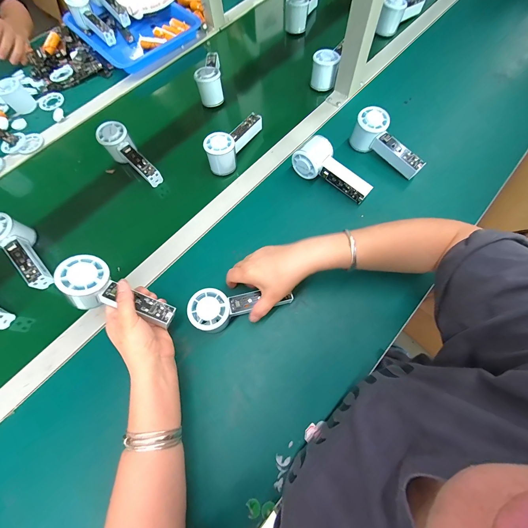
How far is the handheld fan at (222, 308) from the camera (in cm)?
38.0
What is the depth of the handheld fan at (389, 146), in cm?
48.3
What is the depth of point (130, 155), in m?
0.485
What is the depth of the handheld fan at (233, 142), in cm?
51.2
